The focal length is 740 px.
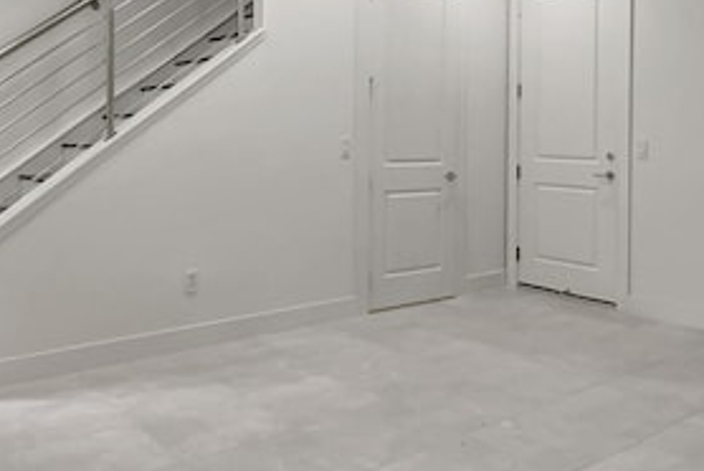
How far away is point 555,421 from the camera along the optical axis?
132 inches

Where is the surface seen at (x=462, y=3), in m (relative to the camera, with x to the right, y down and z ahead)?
(0.86, -1.80, 5.53)

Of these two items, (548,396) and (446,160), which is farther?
(446,160)

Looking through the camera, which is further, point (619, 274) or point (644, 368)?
point (619, 274)

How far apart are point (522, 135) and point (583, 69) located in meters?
0.77

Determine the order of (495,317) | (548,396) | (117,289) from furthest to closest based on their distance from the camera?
(495,317), (117,289), (548,396)

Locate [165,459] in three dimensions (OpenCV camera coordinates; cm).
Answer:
(-71, 85, 312)

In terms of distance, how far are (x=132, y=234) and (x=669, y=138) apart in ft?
11.3

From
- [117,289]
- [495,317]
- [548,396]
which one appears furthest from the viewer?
[495,317]

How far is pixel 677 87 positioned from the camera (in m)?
4.72

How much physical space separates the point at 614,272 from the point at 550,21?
196 centimetres

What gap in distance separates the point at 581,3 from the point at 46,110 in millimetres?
3791

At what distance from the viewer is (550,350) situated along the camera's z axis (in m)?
4.38

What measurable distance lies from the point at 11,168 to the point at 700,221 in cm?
443

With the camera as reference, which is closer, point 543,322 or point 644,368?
point 644,368

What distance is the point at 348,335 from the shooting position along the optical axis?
4801 mm

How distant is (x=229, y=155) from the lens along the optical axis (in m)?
4.62

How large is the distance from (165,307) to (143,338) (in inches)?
8.0

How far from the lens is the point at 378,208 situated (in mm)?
5283

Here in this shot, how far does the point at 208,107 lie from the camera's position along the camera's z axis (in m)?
4.51

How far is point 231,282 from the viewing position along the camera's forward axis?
4731 millimetres

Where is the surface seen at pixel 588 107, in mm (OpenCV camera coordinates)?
(1759, -951, 5280)

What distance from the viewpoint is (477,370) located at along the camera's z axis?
13.4 feet
